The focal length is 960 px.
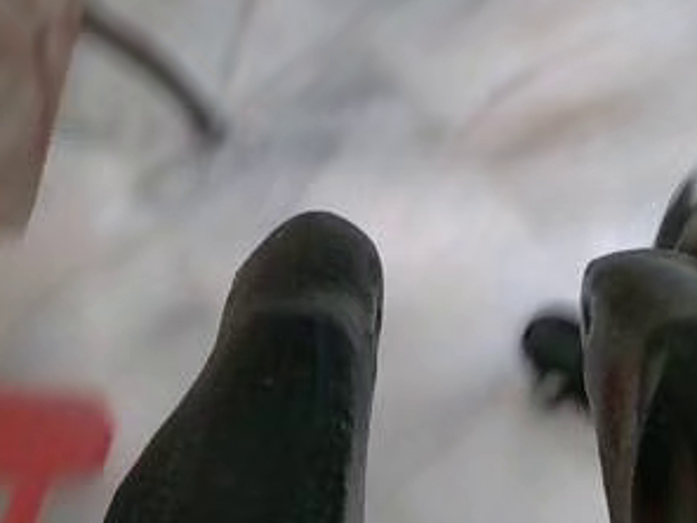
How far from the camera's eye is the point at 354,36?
3.043 ft

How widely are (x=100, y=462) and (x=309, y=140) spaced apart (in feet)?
1.13

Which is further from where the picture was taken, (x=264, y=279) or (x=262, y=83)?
(x=262, y=83)

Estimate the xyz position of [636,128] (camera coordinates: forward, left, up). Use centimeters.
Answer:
(87.8, -27.2, 12.6)

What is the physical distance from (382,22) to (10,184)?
43.6cm

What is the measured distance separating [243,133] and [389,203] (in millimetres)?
156

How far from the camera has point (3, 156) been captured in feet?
1.99

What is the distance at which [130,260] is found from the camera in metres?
0.89

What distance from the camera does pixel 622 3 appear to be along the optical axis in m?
0.91

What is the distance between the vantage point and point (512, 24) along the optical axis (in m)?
0.92

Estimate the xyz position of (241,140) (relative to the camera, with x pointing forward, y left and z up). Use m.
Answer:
(0.909, 0.100, 0.116)

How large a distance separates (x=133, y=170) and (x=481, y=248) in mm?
335

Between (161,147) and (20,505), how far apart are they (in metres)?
0.34

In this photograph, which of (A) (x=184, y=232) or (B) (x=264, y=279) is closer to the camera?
(B) (x=264, y=279)

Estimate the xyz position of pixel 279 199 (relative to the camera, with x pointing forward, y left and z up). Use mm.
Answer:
(892, 63, 59)

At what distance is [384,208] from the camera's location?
0.88 metres

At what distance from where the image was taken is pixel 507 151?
88.3 centimetres

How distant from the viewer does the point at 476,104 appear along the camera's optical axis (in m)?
0.90

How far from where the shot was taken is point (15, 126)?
623 millimetres

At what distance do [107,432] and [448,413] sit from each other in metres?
0.30
